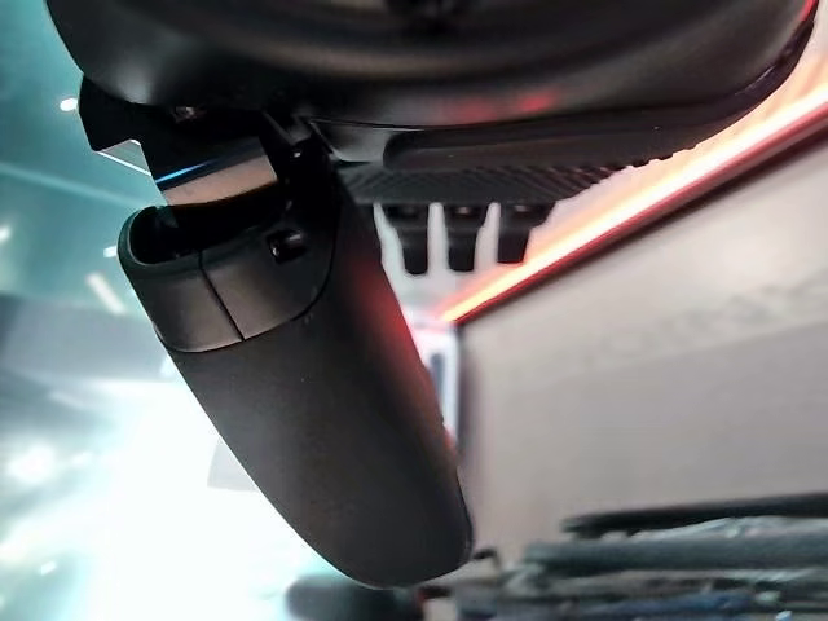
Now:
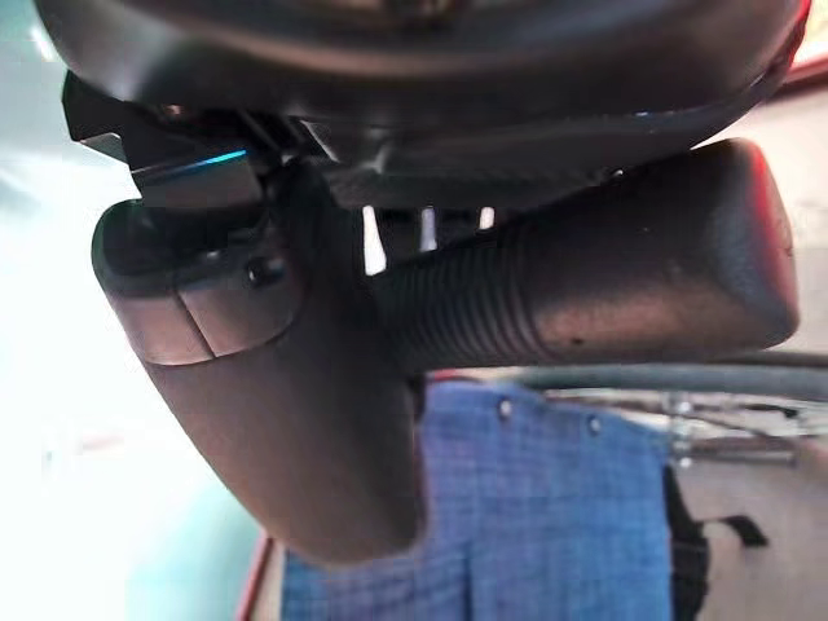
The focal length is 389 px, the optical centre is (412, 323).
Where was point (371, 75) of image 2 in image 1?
on the gripper
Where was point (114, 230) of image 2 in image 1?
on the gripper
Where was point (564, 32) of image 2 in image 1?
on the gripper
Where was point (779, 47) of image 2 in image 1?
on the gripper
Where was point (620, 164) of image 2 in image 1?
on the gripper
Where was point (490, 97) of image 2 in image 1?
on the gripper
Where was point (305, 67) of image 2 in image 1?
on the gripper
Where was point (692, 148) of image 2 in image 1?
on the gripper
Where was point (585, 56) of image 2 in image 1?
on the gripper
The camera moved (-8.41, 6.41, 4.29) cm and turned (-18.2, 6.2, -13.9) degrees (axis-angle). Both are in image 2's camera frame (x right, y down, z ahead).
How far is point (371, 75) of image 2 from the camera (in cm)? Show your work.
Same point in image 1: it moves with the camera, so can't triangulate
Depth by eye ~ 4.4 cm
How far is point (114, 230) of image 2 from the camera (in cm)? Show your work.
Same point in image 1: it moves with the camera, so can't triangulate
Depth by eye ~ 6.1 cm
